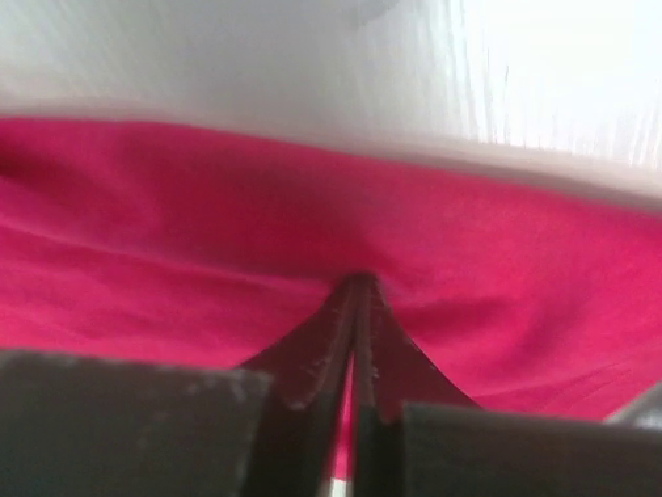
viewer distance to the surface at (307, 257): 15 cm
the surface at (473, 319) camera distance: 16 cm
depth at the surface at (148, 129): 12 cm
